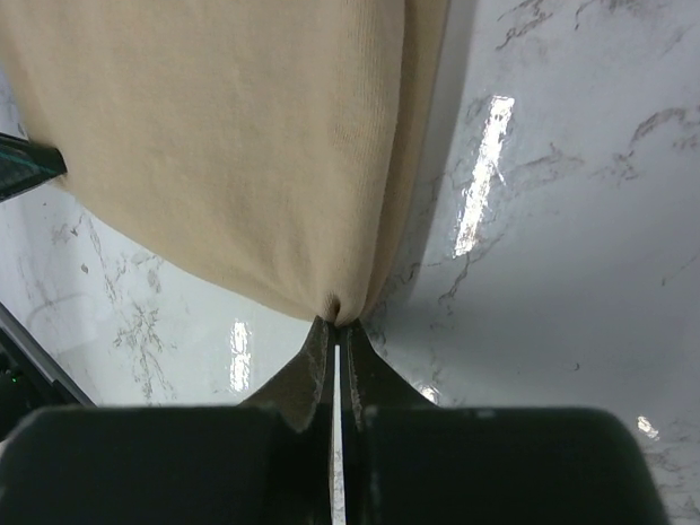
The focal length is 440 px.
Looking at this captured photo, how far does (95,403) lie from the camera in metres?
0.362

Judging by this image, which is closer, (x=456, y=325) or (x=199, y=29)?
(x=456, y=325)

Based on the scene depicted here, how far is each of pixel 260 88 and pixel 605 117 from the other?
0.327ft

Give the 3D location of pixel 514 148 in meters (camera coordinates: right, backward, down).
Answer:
(0.039, -0.104, -0.027)

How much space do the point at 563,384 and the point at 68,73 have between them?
0.256 meters

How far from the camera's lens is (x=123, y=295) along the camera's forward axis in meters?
0.264

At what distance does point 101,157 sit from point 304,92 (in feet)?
0.475

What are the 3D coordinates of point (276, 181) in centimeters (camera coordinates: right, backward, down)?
(-2.5, -14.9, -2.7)

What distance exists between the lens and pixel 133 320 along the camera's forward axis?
0.265 m

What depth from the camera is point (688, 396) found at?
0.313 ft

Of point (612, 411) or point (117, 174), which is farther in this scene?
point (117, 174)

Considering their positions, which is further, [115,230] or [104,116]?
[115,230]

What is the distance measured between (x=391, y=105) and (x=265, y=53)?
0.164 feet

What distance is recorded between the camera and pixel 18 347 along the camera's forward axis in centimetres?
47.0

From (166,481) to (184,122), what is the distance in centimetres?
16.5

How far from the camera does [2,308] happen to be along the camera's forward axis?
1.551 ft

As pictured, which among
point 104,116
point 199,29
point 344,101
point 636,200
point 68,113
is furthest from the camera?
point 68,113

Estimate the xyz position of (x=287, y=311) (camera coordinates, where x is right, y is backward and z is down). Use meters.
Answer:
(-0.024, -0.169, 0.019)

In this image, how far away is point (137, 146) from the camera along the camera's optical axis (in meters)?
0.197

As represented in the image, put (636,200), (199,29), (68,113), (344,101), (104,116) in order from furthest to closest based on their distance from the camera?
(68,113) → (104,116) → (199,29) → (344,101) → (636,200)

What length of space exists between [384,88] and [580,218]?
0.056 m

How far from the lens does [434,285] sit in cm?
12.8

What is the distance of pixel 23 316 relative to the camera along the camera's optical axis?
0.432 meters
